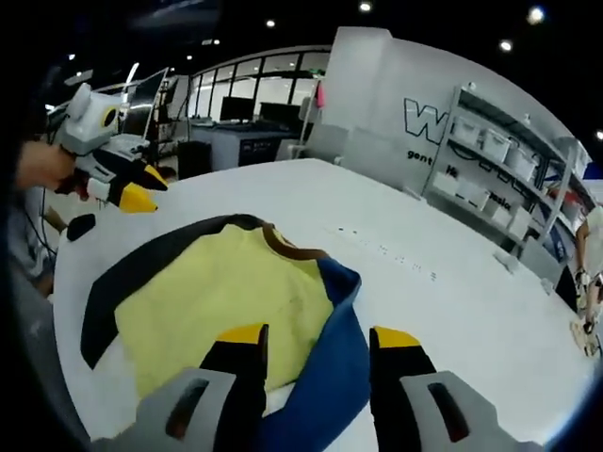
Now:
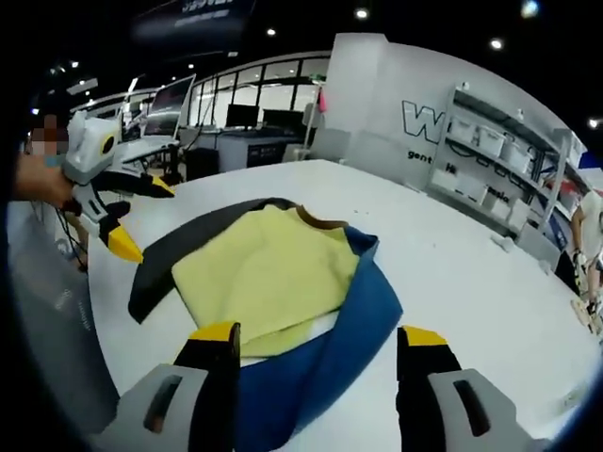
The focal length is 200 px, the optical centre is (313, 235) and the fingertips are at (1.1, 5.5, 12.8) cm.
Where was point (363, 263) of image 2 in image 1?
[336, 313]
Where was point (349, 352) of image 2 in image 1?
[306, 430]
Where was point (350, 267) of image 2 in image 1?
[315, 327]
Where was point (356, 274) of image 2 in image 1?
[323, 333]
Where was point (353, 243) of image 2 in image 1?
[328, 281]
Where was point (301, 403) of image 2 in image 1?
out of view
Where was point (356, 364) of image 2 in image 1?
[315, 444]
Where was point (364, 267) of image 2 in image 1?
[336, 319]
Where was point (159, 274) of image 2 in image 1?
[104, 315]
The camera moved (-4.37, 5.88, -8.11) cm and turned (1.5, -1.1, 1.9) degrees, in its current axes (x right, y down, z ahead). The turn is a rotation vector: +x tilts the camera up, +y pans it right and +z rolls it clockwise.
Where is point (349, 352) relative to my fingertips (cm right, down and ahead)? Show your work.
Match in image 1: (306, 430)
Lens distortion: too large to triangulate
Depth by eye ≈ 18.2 cm
Right of the camera ≈ 3.8 cm
Down from the camera ≈ 12.4 cm
Offset = (right, down, depth) − fingertips = (3.8, 12.4, 18.2) − (1.1, 5.5, 12.8) = (2.7, 6.9, 5.4) cm
Is that point where the fingertips would close? no
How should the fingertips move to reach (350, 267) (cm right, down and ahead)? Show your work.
Match in image 1: (315, 327)
Lens distortion: small
Corrected for the turn = (315, 327) rotated by (-1.5, 1.1, -1.9) degrees = (322, 333)
Parallax in y = 333 − 267 = 66 px
Pixels from centre = 333 − 235 = 98 px
Depth = (focal length × move down − pixels from centre × move ahead) / parallax = (200 × 5.88 − 98 × (-8.11)) / 66 = (1176 − (-794.78)) / 66 = 1970.78 / 66 = 29.9 cm
Right of the camera ≈ 5.8 cm
Down from the camera ≈ 5.0 cm
Offset = (right, down, depth) − fingertips = (5.8, 5.0, 29.9) − (1.1, 5.5, 12.8) = (4.7, -0.5, 17.1) cm
Is that point where the fingertips would close? no
